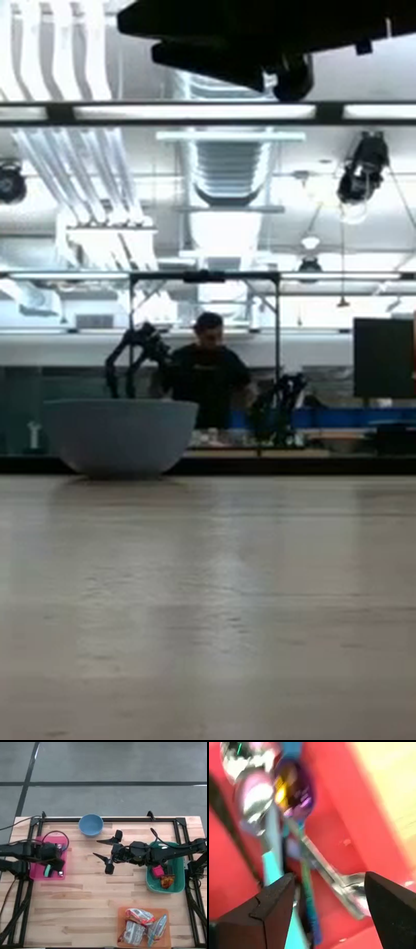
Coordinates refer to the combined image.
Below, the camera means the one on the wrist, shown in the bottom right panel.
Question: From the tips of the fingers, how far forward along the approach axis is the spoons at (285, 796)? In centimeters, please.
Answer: 5.8 cm

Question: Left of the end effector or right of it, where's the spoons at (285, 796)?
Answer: left

